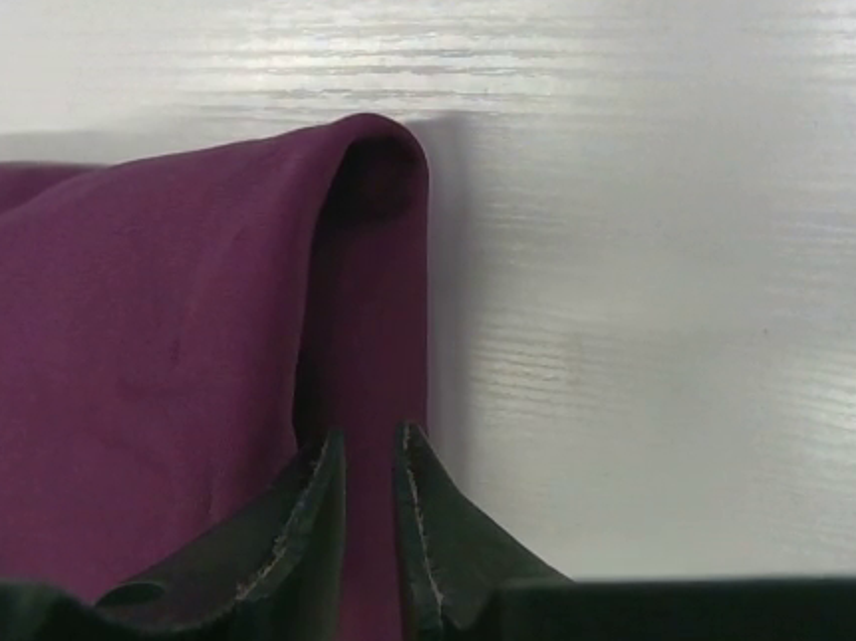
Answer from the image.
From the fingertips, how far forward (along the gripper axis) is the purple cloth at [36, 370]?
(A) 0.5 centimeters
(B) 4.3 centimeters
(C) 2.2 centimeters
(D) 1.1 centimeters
B
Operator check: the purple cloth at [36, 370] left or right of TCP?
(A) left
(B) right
A
